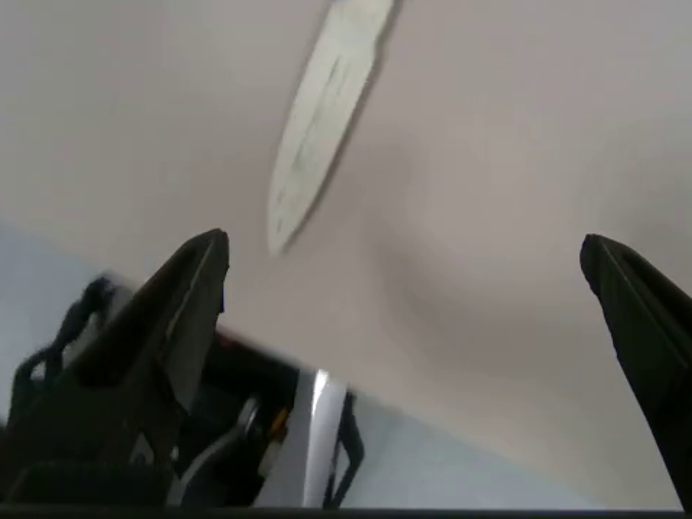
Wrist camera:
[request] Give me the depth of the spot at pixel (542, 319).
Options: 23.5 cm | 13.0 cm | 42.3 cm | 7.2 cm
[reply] 23.5 cm
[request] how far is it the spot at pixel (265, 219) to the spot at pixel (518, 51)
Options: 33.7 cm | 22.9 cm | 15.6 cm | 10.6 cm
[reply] 15.6 cm
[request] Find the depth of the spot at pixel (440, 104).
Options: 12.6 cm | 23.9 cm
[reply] 23.9 cm
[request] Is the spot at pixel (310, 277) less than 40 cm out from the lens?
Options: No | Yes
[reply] Yes
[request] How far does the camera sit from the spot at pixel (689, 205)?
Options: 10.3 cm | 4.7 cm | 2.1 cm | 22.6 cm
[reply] 22.6 cm
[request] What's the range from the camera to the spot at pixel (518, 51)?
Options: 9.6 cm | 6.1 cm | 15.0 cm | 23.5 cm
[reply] 23.5 cm
